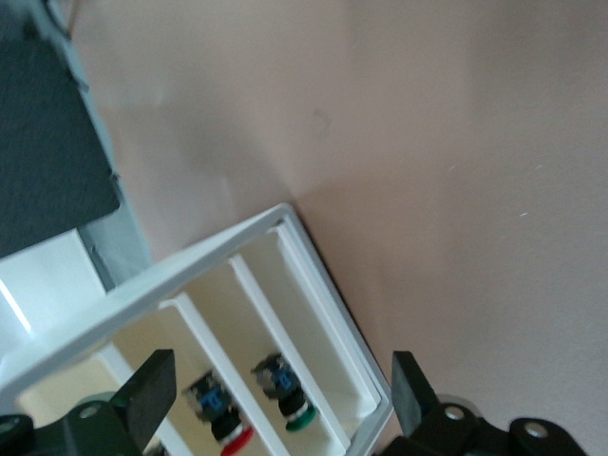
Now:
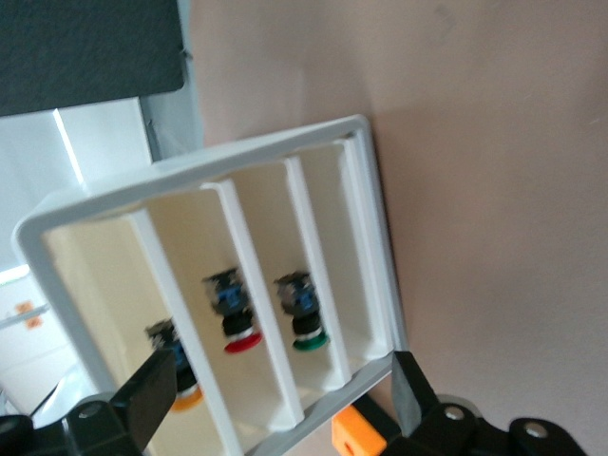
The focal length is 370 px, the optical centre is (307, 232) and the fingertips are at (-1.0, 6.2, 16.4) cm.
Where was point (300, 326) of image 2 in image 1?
[287, 407]
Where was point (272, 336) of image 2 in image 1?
[262, 426]
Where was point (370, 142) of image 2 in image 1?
[299, 222]
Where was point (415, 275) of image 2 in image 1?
[374, 324]
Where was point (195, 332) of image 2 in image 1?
[186, 448]
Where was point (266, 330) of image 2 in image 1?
[254, 421]
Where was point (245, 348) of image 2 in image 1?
[240, 446]
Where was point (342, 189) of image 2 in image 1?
[287, 269]
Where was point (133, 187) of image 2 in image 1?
[97, 327]
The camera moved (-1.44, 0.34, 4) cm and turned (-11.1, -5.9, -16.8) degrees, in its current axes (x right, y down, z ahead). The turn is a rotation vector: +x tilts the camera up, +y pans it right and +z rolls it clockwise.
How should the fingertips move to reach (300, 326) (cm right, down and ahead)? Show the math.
Match in image 1: (287, 407)
Lens distortion: small, but there's too little parallax to triangulate reliably
Estimated depth ≈ 37.9 cm
Right of the camera = (x − centre x) × depth / focal length = (300 − 307) × 37.9 / 370 = -0.7 cm
Down from the camera = (y − centre y) × depth / focal length = (326 − 232) × 37.9 / 370 = 9.6 cm
From the fingertips = (right, down, depth) − fingertips = (-0.7, 9.6, 37.9) − (-1.0, 6.2, 16.4) = (0.3, 3.4, 21.5) cm
Is that point where the fingertips would close? no
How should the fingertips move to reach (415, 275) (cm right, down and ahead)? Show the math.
Match in image 1: (374, 324)
Lens distortion: small
Without the rotation = (374, 324) rotated by (11.1, 5.9, 16.8) degrees = (392, 273)
Disparity in x = 392 − 415 = -23 px
Pixels from centre = 392 − 307 = 85 px
Depth = (focal length × move right − pixels from centre × move ahead) / disparity = (370 × (-1.44) − 85 × 4) / (-23) = (-532.8 − 340) / (-23) = -872.8 / (-23) = 37.9 cm
Right of the camera = (x − centre x) × depth / focal length = (415 − 307) × 37.9 / 370 = 11.1 cm
Down from the camera = (y − centre y) × depth / focal length = (275 − 232) × 37.9 / 370 = 4.4 cm
From the fingertips = (right, down, depth) − fingertips = (11.1, 4.4, 37.9) − (-1.0, 6.2, 16.4) = (12.1, -1.8, 21.5) cm
Is that point where the fingertips would close? no
